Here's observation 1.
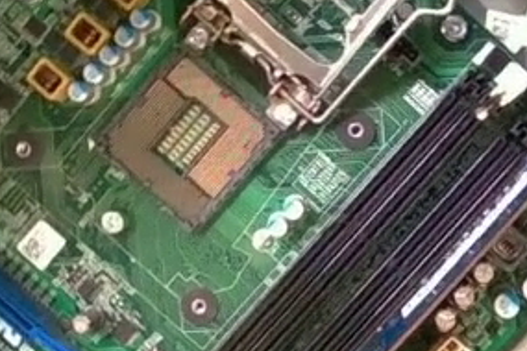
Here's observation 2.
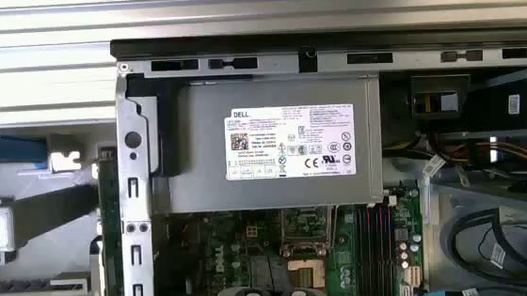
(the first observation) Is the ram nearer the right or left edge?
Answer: right
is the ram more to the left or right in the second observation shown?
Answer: right
